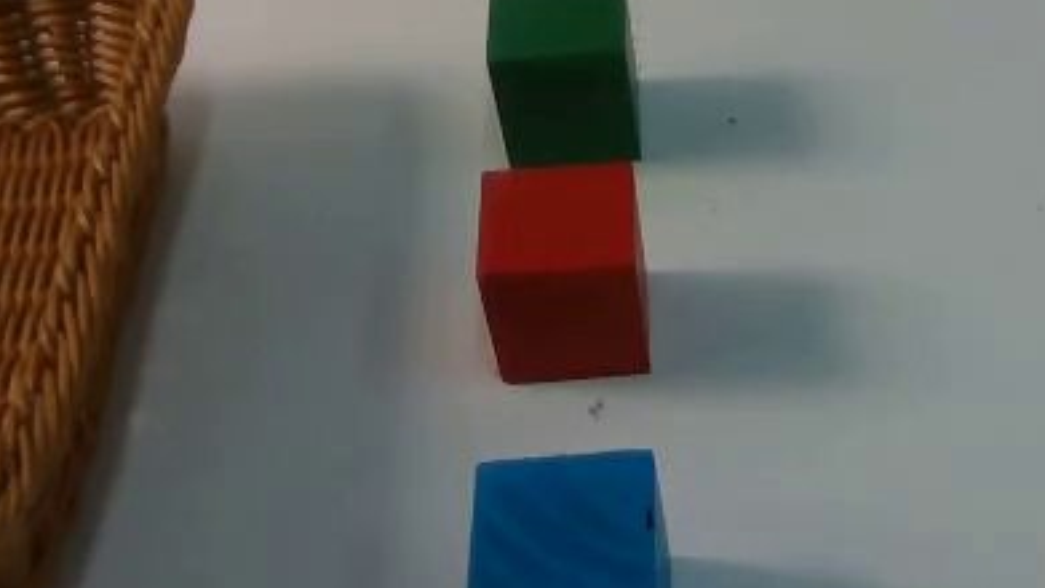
the red cube real width: 4.9 centimeters.
distance camera to the red cube: 49.1 centimeters.
the basket camera depth: 61.0 centimeters.
